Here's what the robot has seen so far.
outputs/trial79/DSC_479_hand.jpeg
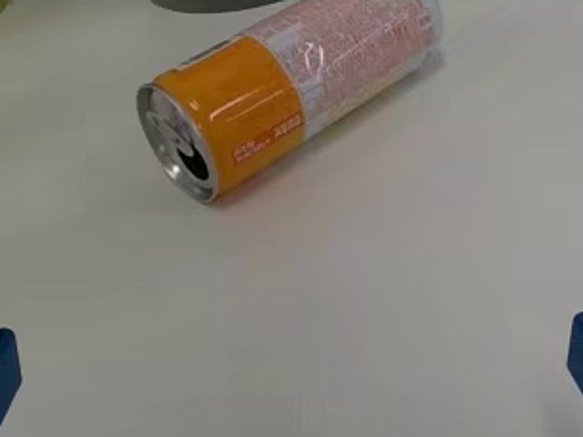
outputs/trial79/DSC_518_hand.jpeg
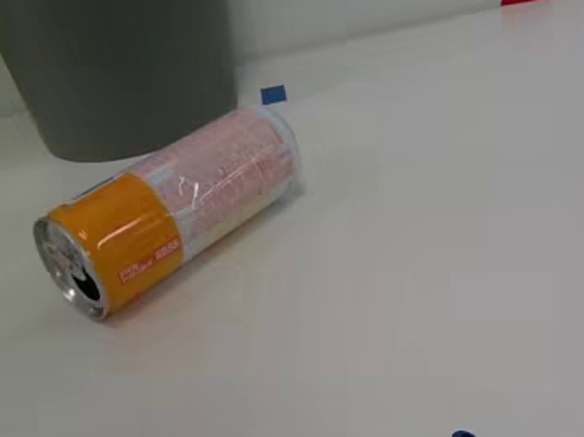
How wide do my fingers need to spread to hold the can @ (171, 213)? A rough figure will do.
51mm

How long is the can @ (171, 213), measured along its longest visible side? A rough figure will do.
136mm

